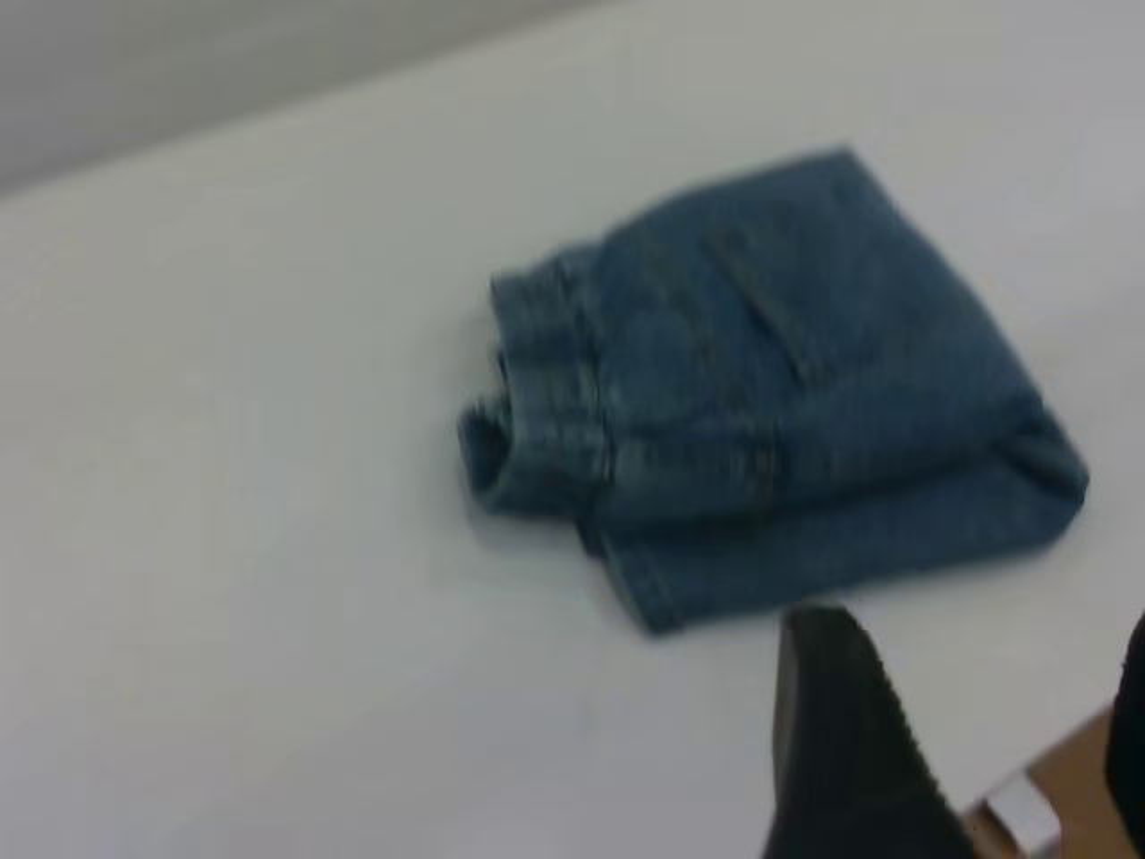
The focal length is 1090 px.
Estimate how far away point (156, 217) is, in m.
0.64
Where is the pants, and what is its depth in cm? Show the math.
Pixel: (768, 374)
Edges: (461, 456), (1003, 336)
Apparent size = √((1003 − 461)² + (456 − 336)²) = 555 px
True size ≈ 27.0 cm
Distance = focal length × true size ÷ apparent size = 1090 × 27.0 ÷ 555 = 53.0 cm
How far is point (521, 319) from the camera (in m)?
0.56
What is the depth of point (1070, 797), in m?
0.46
